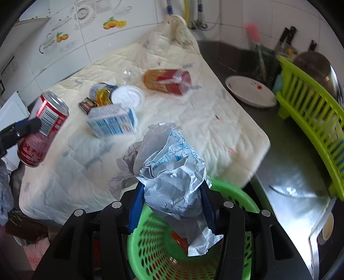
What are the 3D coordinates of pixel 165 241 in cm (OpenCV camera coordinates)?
(-1.9, 31.7, 36.2)

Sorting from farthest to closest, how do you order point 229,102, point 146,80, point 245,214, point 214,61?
point 214,61 > point 146,80 > point 229,102 > point 245,214

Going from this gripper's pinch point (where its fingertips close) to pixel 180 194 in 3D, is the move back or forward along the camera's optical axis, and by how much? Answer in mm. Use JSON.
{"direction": "back", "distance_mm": 28}

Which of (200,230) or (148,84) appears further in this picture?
(148,84)

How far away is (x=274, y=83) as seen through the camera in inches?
16.03

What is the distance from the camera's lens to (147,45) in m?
0.383

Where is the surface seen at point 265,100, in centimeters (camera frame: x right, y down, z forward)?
(30.9, -15.3, 33.6)

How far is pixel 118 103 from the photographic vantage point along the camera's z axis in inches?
10.28

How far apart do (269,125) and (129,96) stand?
40.9cm

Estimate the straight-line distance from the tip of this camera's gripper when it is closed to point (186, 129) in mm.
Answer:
174

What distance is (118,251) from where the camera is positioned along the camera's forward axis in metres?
0.042

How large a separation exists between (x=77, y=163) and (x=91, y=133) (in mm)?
92

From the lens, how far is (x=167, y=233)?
0.379 m

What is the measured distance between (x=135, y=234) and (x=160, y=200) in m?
0.166

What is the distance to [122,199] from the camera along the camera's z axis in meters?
0.085

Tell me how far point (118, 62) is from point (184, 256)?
2.570 ft

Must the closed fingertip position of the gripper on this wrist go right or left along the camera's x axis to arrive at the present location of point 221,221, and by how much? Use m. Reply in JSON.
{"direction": "right", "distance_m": 0.029}

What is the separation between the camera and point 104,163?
25.1 centimetres

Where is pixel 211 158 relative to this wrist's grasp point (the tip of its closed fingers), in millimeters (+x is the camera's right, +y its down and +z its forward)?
(75, -13, 114)

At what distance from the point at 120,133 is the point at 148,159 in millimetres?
210

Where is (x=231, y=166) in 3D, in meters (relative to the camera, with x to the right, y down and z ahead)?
(0.120, 0.041, 0.246)

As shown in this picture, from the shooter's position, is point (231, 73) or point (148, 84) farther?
point (231, 73)

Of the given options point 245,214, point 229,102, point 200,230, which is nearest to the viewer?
point 245,214

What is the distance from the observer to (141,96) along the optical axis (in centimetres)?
36.2

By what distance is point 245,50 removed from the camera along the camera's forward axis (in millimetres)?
399

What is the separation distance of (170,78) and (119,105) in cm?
15.6

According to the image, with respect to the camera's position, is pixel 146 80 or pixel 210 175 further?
pixel 146 80
